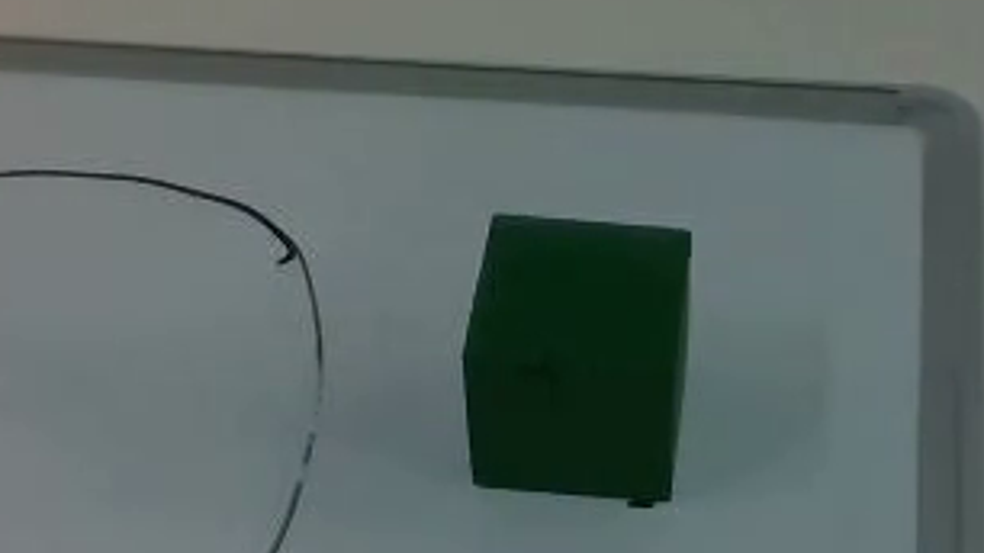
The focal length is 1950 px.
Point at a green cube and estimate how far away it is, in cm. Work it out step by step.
Location: (583, 355)
Endpoints: (563, 494), (586, 218)
Apparent size = sqrt((586 - 563)**2 + (494 - 218)**2) = 277 px
Physical size ~ 6.8 cm
Distance = focal length * physical size / apparent size = 1950 * 6.8 / 277 = 47.9 cm
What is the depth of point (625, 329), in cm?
45.3
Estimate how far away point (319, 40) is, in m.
0.62
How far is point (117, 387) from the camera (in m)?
0.51
